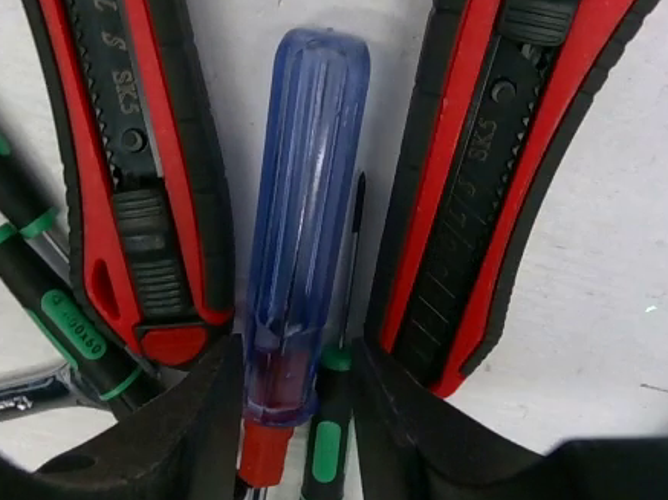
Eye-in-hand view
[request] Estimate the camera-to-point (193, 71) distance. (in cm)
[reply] 12.7
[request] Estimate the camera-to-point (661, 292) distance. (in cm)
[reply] 16.0
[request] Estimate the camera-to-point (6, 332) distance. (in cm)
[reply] 16.6
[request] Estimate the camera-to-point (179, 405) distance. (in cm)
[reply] 9.8
